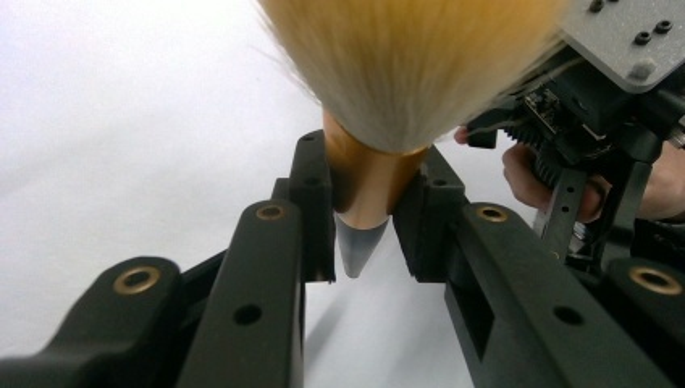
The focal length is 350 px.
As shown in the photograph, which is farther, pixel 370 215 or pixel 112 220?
pixel 112 220

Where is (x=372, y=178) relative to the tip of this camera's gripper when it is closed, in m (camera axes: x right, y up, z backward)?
(0.003, -0.001, 0.018)

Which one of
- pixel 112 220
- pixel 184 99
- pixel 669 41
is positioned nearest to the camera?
pixel 669 41

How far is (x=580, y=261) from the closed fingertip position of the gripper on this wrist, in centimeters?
11.6

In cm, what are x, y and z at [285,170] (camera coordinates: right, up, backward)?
(-4.3, 1.8, -26.1)

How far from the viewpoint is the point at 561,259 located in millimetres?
154

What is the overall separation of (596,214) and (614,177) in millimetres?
20

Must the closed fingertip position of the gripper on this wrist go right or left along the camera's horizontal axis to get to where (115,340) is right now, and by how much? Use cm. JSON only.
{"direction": "left", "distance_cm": 3.7}

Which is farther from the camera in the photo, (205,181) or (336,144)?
(205,181)

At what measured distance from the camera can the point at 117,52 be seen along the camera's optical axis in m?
0.254

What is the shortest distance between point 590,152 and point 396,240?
0.457 ft

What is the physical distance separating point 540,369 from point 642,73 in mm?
139

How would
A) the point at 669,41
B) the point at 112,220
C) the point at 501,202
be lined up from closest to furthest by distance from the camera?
the point at 669,41, the point at 112,220, the point at 501,202

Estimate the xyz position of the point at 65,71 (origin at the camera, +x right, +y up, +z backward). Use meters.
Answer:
(-0.182, 0.080, -0.228)

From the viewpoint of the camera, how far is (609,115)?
0.497 ft

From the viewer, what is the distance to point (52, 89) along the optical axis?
21.7 cm

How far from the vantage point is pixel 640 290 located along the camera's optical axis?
0.201 feet

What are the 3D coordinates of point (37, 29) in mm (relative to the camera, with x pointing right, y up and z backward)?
(-207, 111, -236)

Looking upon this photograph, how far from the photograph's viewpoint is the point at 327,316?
212 mm

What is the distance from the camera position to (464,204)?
0.085 metres

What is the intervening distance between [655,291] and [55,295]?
0.216 m

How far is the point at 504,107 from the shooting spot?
0.193m

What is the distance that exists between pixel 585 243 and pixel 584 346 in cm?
14.2

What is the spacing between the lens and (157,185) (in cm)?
21.3

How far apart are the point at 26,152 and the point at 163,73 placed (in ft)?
0.347

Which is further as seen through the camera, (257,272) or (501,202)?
(501,202)

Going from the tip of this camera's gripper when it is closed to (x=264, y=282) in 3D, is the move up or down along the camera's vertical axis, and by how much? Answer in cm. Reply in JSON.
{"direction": "down", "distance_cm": 2.0}
